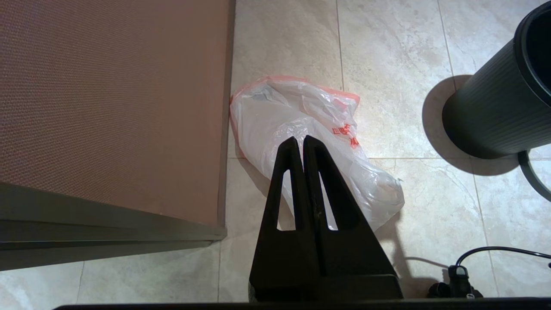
> In this image, is the spot at pixel column 503, row 209 over 500mm away from the camera? Answer in JSON.
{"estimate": true}
> Which is further off, the spot at pixel column 15, row 169 or the spot at pixel column 263, row 13? Answer in JSON.
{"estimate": "spot at pixel column 263, row 13"}
> What distance is the spot at pixel column 323, row 32 from the camera at (mm)? Answer in JSON.
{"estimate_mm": 816}
> What's the range from the camera to the spot at pixel column 345, row 70 (mm)? Answer in JSON.
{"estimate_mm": 779}
> 70mm — is the spot at pixel column 51, row 196 closer than that to the camera? Answer in JSON.
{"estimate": false}
